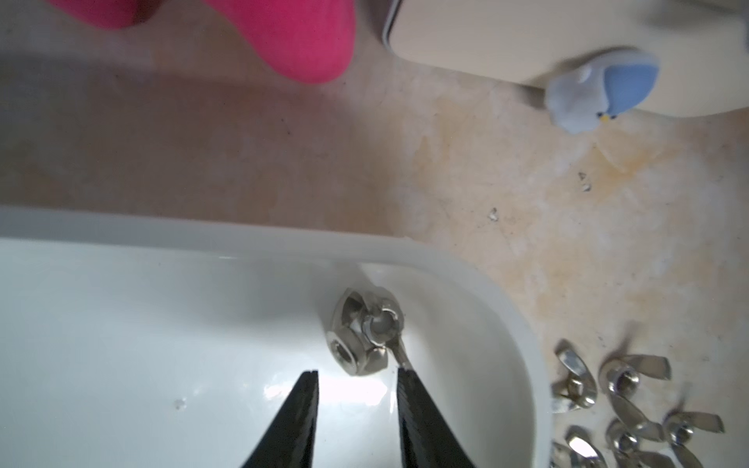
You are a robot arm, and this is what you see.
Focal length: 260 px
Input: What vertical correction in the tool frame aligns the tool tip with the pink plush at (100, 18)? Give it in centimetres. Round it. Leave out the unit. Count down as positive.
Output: -11
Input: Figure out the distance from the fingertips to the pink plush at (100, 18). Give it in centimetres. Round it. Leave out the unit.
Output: 16
